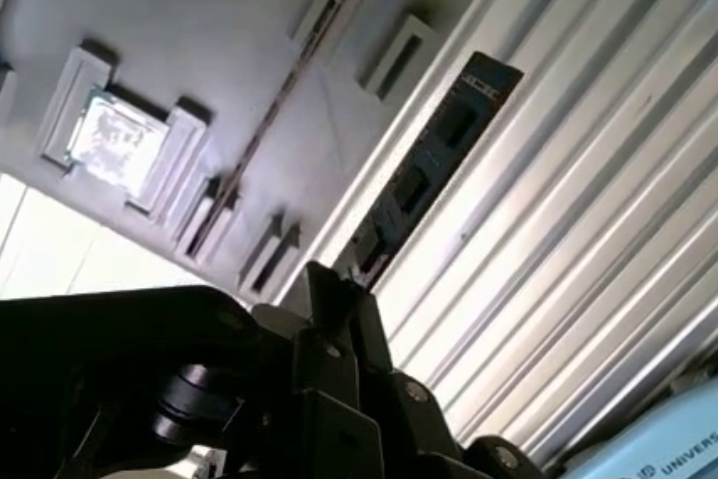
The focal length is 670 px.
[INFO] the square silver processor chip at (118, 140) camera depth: 0.299 meters
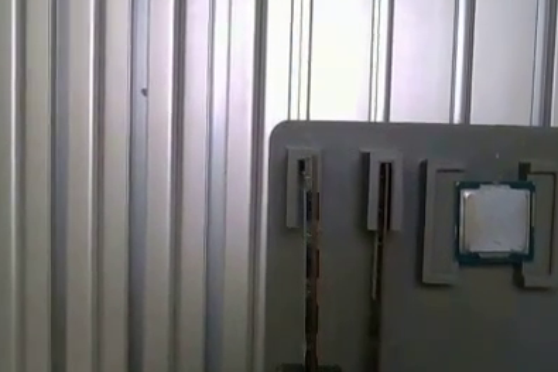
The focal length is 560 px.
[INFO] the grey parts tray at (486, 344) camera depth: 0.268 meters
